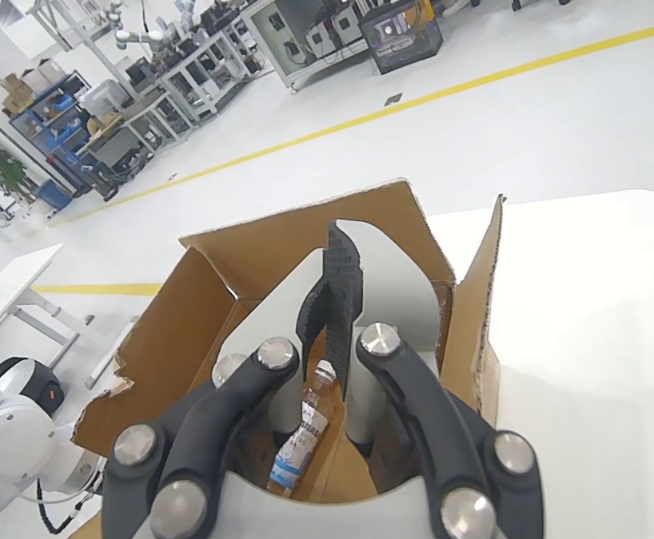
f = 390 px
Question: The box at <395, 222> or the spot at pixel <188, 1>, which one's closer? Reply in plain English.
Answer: Comparing how far the spot at pixel <188, 1> and the box at <395, 222> are from the camera, the nearer is the box at <395, 222>.

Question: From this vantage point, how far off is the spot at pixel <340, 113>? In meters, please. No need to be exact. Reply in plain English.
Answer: The range from the camera to the spot at pixel <340, 113> is 2.9 m.

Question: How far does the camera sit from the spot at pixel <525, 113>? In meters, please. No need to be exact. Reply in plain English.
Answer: The spot at pixel <525, 113> is at a depth of 1.8 m.

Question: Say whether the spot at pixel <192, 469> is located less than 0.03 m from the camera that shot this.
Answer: No

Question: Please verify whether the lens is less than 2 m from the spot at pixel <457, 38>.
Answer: No

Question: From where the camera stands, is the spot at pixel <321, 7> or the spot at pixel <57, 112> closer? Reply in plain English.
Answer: Weighing the spot at pixel <321, 7> against the spot at pixel <57, 112> for camera distance, the nearer is the spot at pixel <321, 7>.

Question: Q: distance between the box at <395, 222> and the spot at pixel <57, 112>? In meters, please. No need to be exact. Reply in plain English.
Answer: Taking depth into account, the box at <395, 222> and the spot at pixel <57, 112> are 6.3 m apart.

